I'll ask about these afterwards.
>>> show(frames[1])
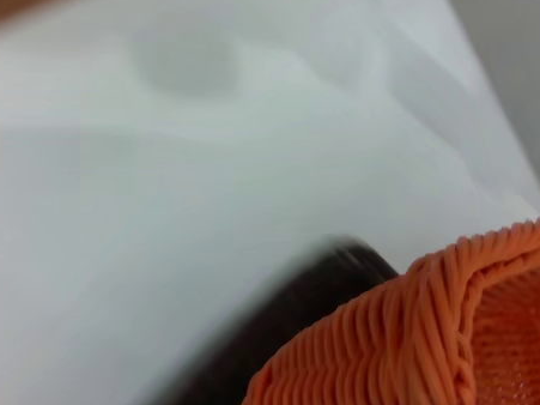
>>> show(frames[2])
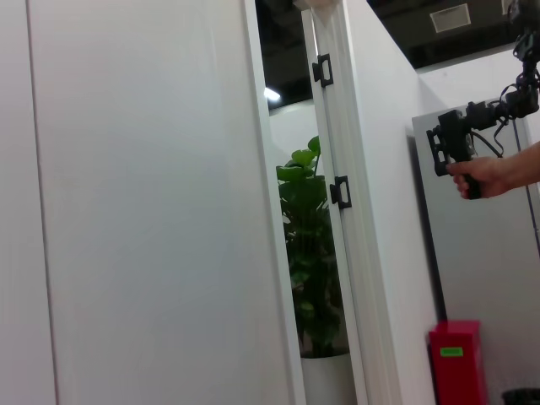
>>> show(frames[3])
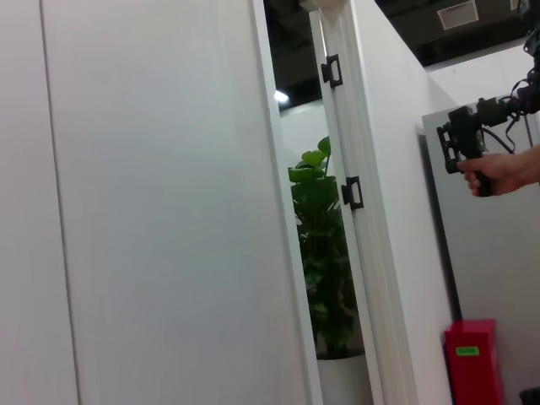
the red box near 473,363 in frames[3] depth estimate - 2470mm.
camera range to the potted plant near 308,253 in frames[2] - 2916mm.
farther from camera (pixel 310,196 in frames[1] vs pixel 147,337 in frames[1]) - Pixel 310,196 in frames[1].
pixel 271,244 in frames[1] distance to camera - 467mm.
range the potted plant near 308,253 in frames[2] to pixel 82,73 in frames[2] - 2369mm.
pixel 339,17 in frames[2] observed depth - 1882mm.
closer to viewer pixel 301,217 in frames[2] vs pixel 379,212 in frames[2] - Pixel 379,212 in frames[2].
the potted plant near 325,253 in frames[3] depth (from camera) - 2914mm.
